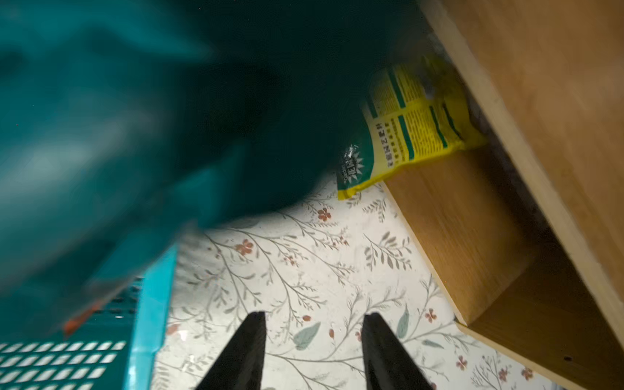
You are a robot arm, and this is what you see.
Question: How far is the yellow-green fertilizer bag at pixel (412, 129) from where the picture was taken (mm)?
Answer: 252 mm

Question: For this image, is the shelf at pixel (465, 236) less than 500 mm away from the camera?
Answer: yes

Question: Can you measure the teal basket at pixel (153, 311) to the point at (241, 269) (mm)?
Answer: 107 mm

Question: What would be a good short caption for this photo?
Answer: Gripper near a yellow packet, wooden shelf and teal basket

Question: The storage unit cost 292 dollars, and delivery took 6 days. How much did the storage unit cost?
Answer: The storage unit cost 292 dollars.

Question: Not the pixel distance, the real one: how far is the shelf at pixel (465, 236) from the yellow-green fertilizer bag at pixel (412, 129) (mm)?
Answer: 134 mm

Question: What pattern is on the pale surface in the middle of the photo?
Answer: Flowers, leaves and thin vines

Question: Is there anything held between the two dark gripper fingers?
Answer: No, there is nothing visible between the gripper's fingers.

